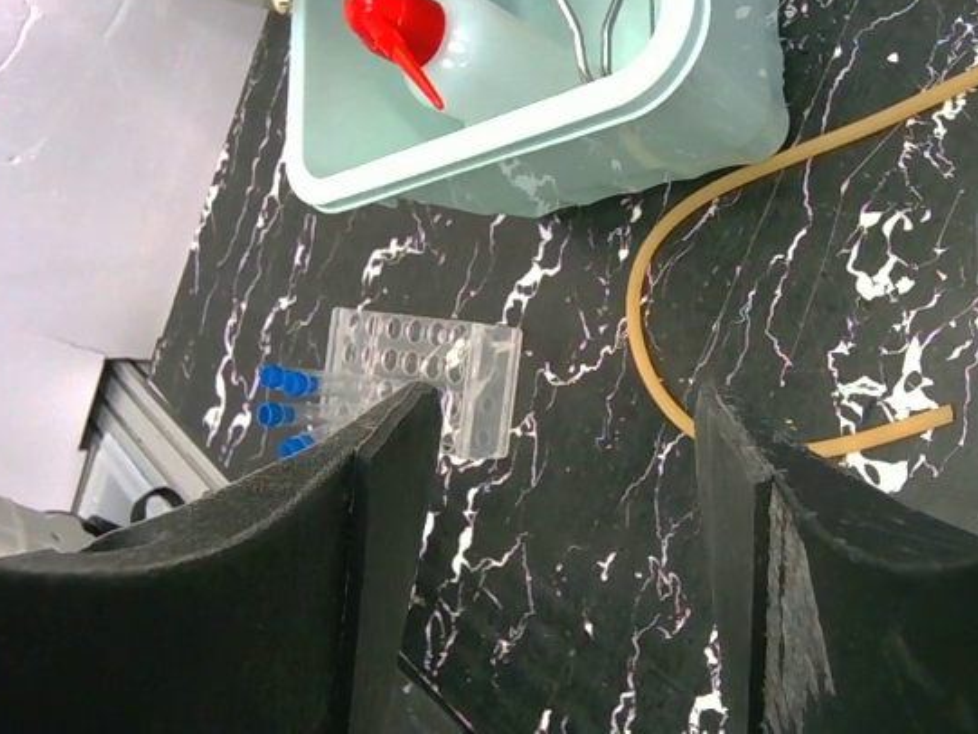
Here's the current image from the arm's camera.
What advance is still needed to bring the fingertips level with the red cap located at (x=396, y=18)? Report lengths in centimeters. 23.0 cm.
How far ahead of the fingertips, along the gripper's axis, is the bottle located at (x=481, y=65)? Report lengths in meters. 0.243 m.
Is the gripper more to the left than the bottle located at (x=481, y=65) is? No.
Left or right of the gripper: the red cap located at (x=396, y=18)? Left.
